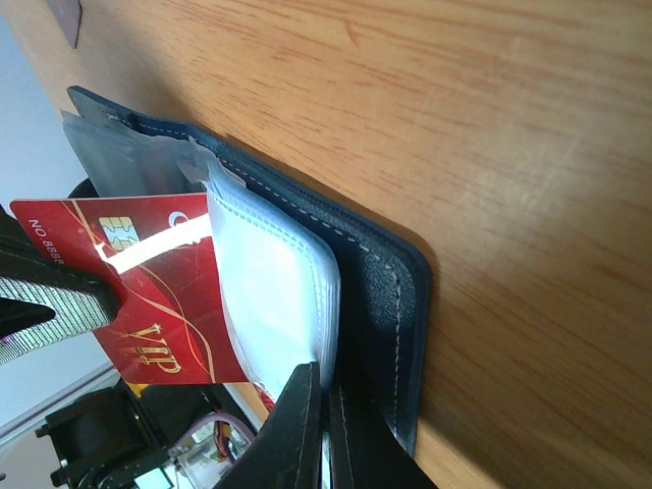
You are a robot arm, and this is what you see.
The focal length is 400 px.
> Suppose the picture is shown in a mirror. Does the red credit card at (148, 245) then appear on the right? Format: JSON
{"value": "yes"}
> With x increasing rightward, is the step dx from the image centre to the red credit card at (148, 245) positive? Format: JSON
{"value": "no"}
